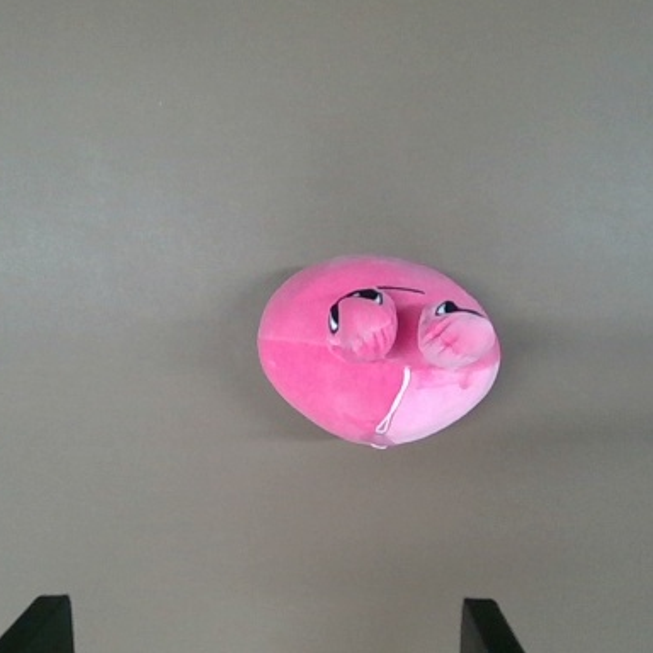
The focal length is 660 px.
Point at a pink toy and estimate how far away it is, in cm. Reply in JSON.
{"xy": [376, 346], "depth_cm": 40.9}
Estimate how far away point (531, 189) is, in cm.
58.1
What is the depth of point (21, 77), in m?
0.564
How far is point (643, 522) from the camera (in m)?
0.631
